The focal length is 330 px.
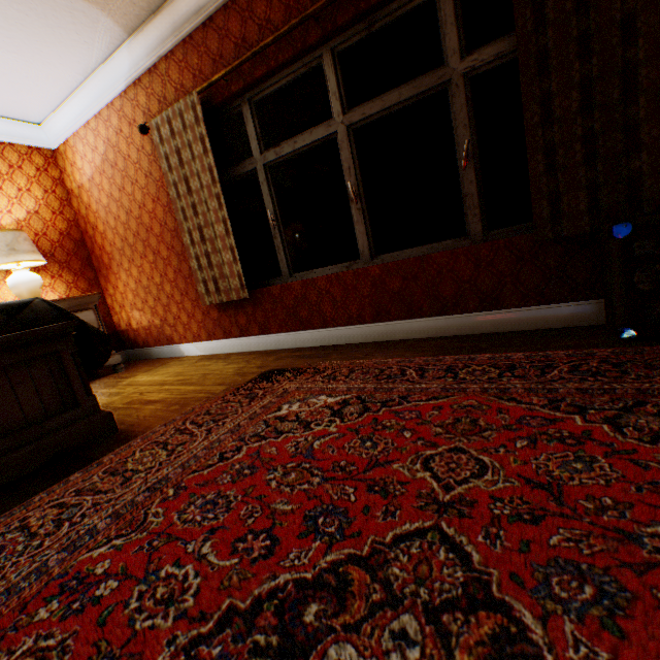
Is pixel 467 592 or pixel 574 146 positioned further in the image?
pixel 574 146

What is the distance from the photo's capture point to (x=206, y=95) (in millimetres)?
3039

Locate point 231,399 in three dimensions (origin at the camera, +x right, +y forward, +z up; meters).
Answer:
(-0.65, 2.18, -0.46)

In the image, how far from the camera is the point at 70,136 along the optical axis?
13.6 ft

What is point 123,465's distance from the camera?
62.3 inches

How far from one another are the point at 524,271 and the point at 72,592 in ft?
8.75

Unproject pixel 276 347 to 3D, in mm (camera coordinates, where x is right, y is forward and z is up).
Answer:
(-557, 3463, -179)

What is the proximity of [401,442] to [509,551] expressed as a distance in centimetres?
52

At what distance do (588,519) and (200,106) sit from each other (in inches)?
147

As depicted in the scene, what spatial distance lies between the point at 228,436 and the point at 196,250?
8.27 ft

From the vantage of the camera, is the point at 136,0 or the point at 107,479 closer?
the point at 107,479

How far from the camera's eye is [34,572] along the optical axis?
3.23 feet

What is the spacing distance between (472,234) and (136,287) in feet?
13.4

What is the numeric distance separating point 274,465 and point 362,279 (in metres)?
1.87

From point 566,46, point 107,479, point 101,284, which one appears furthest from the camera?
point 101,284

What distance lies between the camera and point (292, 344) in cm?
336

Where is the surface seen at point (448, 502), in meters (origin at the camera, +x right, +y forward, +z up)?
(0.32, 0.90, -0.47)

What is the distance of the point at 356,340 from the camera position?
2.99m

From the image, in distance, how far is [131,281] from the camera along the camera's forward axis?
4363mm

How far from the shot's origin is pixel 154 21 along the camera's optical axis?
2.94 m

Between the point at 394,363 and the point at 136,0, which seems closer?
the point at 394,363

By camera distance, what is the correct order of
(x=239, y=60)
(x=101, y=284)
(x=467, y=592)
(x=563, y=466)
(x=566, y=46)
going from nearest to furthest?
(x=467, y=592), (x=563, y=466), (x=566, y=46), (x=239, y=60), (x=101, y=284)

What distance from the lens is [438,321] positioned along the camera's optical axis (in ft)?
8.50
